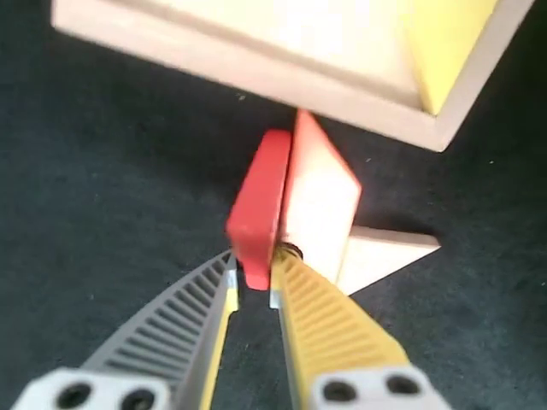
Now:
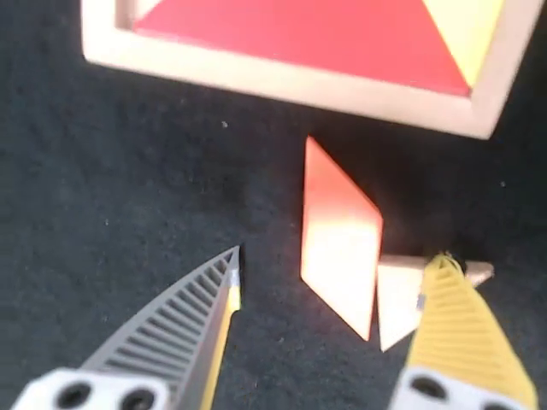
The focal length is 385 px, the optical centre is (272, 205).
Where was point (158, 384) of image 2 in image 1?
on the gripper
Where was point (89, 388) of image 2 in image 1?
on the gripper
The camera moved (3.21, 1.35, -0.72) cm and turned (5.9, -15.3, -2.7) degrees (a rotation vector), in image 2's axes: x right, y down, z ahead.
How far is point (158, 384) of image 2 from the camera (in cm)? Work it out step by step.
In image 1: it moves with the camera, so can't triangulate
Estimated depth ≈ 7.3 cm
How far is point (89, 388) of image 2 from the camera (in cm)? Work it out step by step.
In image 1: it moves with the camera, so can't triangulate
Estimated depth ≈ 7.2 cm
